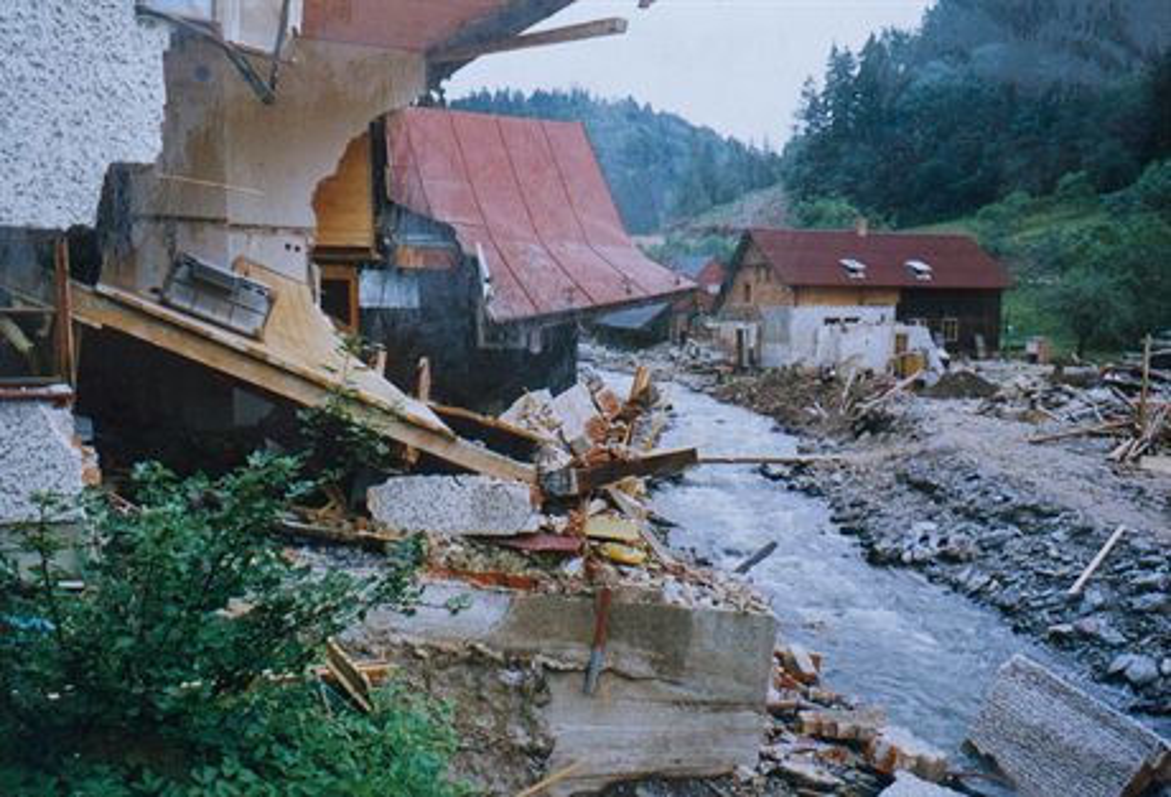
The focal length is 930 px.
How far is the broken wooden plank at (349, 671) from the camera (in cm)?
501.8
